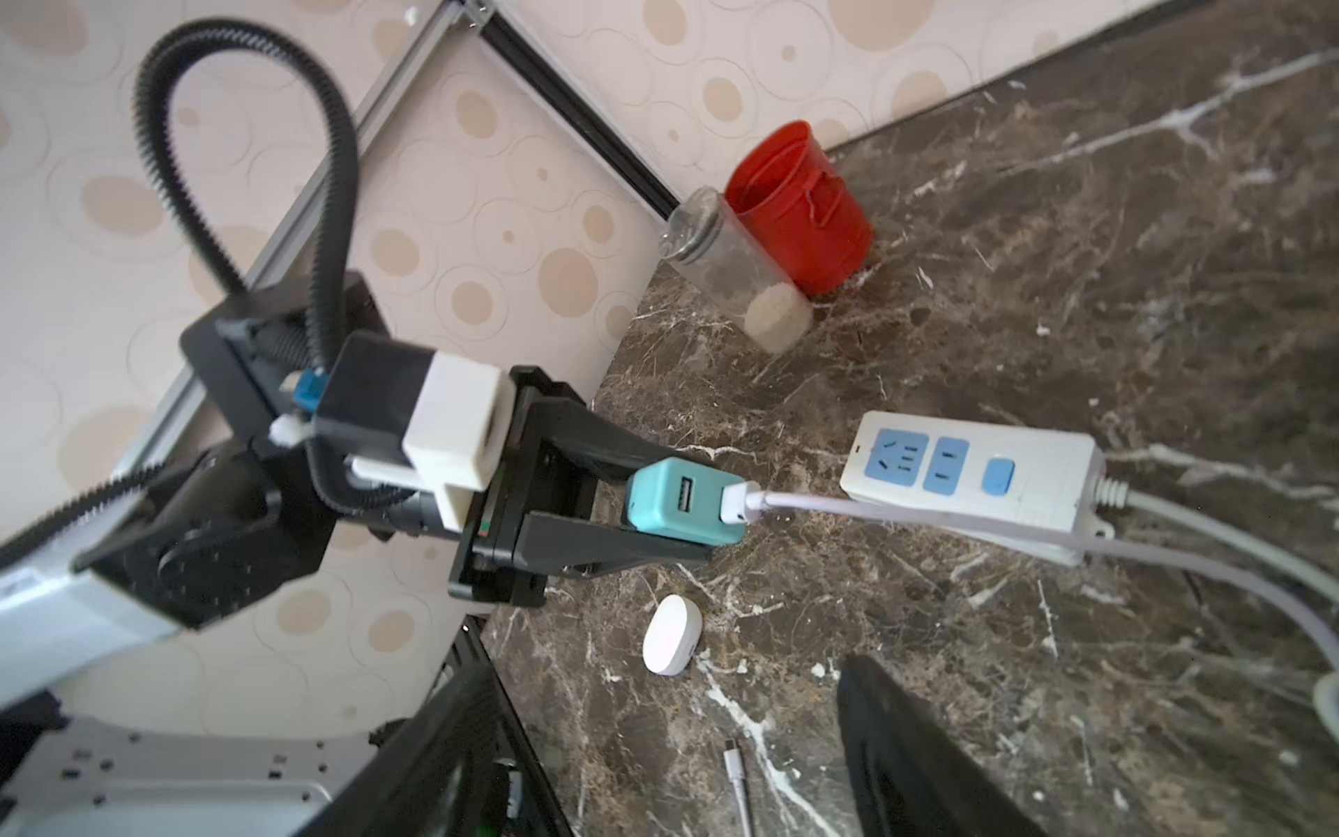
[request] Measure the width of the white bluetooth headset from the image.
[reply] 4.4 centimeters
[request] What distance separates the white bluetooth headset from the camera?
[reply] 38.4 centimeters
